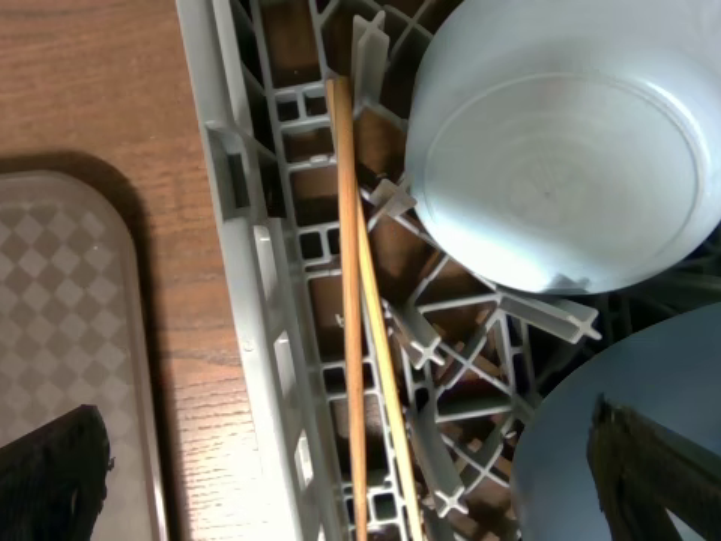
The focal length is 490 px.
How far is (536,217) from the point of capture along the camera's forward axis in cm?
16.3

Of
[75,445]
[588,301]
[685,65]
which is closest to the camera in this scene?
[75,445]

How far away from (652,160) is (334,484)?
184 mm

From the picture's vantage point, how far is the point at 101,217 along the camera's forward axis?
0.245 m

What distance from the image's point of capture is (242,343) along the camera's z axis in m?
0.155

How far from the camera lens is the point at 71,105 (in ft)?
0.802

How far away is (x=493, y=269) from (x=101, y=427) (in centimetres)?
13.8

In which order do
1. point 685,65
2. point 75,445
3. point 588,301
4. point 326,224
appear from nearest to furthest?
point 75,445 → point 685,65 → point 588,301 → point 326,224

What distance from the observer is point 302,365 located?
20.2 centimetres

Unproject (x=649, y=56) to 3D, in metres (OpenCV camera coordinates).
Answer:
(0.076, -0.056, 0.131)

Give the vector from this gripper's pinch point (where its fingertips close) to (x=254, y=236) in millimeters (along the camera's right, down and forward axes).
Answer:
(-31, -46, 67)

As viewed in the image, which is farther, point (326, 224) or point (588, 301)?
point (326, 224)

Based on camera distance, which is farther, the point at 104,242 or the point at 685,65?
the point at 104,242

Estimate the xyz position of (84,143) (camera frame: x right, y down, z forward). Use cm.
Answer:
(-14.4, -6.6, 24.6)

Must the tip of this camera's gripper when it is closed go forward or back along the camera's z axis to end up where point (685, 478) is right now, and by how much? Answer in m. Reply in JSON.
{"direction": "back", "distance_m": 0.025}

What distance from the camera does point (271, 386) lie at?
0.515 ft

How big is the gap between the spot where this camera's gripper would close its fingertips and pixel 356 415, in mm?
143

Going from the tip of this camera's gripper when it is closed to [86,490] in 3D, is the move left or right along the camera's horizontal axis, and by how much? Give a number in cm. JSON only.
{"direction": "left", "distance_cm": 4.6}

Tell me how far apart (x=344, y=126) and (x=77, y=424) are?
0.541 ft

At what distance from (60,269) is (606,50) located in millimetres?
257

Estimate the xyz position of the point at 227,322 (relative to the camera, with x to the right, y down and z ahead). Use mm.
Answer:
(-70, 27, 254)

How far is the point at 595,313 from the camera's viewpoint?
0.542 ft

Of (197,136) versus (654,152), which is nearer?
(654,152)

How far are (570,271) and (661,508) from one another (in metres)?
0.107

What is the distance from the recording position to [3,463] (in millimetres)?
68

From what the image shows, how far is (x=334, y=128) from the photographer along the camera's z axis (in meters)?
0.218

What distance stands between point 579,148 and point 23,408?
289mm
